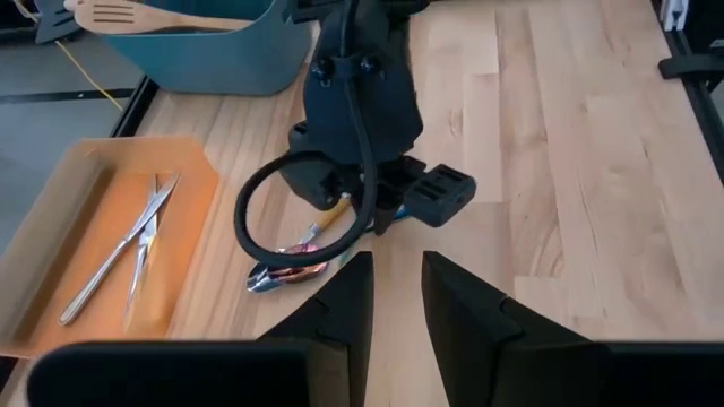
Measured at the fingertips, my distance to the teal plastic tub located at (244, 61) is 0.442 m.
